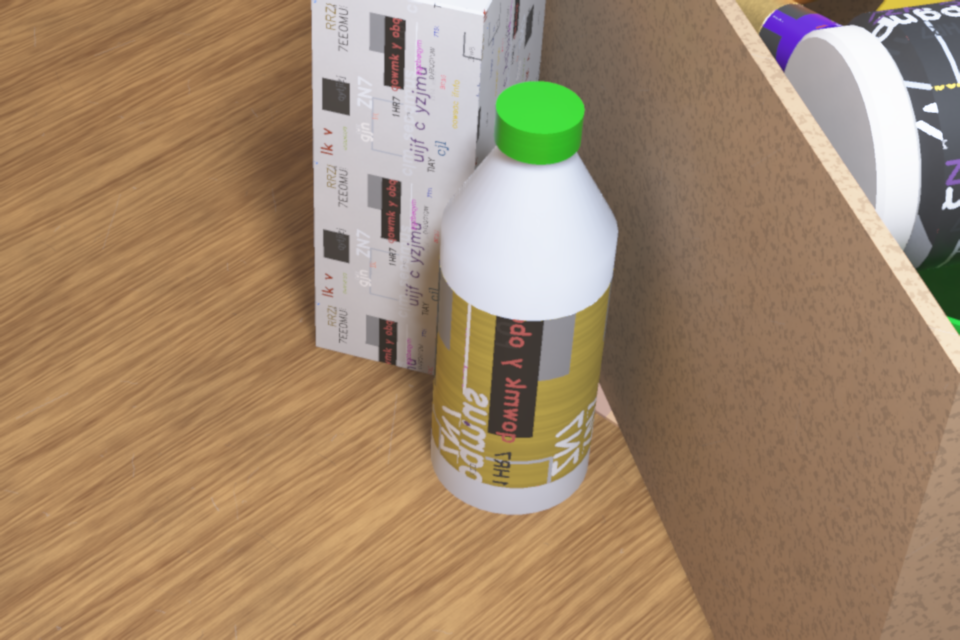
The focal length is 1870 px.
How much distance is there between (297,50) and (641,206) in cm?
31.2

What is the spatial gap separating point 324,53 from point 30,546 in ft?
0.701

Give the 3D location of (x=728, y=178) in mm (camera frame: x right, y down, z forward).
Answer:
(80, -46, 604)

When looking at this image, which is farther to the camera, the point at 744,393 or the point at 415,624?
the point at 415,624

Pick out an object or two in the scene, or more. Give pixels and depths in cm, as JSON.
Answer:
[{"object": "jar", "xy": [894, 118], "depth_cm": 57.5}]

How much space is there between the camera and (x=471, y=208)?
25.56 inches

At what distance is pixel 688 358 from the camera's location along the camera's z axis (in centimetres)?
66.6

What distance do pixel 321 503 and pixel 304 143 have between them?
0.229 m

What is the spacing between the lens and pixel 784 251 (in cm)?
56.8

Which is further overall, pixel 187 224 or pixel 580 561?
pixel 187 224

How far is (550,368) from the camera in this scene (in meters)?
0.673

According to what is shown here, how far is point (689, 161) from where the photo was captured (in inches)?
25.04

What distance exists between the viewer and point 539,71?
797mm

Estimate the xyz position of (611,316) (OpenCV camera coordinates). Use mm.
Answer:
(52, -1, 748)

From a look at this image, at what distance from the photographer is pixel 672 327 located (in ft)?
2.224

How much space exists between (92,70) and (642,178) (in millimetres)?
354

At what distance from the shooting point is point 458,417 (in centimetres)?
70.0

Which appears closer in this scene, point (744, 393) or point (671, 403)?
point (744, 393)
